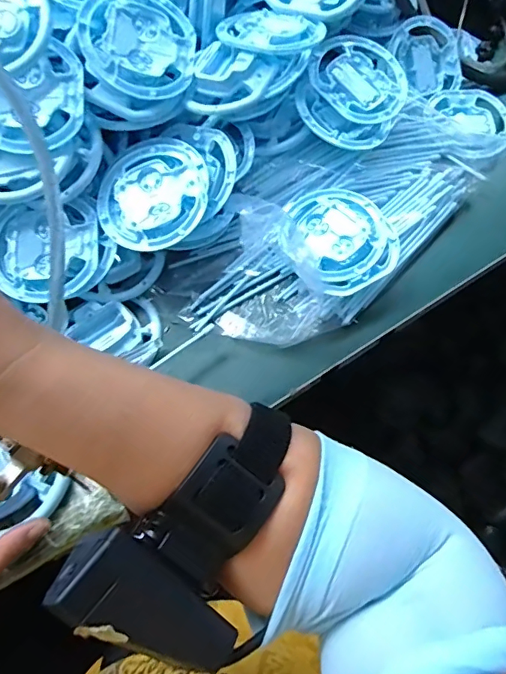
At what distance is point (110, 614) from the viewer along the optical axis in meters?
0.184

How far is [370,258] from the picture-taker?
0.457 meters

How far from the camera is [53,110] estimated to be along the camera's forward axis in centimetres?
41.9

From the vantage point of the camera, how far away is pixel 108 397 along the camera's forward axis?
7.46 inches

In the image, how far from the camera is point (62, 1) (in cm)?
43.2

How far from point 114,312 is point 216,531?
32.8cm

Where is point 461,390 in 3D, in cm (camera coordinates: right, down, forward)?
(35.6, 8.8, 79.3)

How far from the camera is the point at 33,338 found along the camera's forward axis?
191 millimetres

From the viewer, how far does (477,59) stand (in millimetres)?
605

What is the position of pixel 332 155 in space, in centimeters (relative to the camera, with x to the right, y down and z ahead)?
(8.9, -20.0, 51.2)

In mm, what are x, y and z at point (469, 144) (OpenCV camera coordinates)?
(253, -226, 529)

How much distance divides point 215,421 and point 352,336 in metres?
0.295

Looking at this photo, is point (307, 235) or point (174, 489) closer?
point (174, 489)

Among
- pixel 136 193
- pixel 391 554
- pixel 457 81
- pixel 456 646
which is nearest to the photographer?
pixel 456 646

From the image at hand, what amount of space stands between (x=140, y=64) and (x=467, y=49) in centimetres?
44.6

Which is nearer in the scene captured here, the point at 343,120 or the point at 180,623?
the point at 180,623

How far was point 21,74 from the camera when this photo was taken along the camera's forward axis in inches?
16.14

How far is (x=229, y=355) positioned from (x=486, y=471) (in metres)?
0.546

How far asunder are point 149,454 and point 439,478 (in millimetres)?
720

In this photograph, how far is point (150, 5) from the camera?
44.1cm

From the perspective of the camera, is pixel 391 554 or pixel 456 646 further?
pixel 391 554

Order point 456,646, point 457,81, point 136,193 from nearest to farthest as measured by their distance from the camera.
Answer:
1. point 456,646
2. point 136,193
3. point 457,81

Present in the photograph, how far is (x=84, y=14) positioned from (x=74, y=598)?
1.483 ft
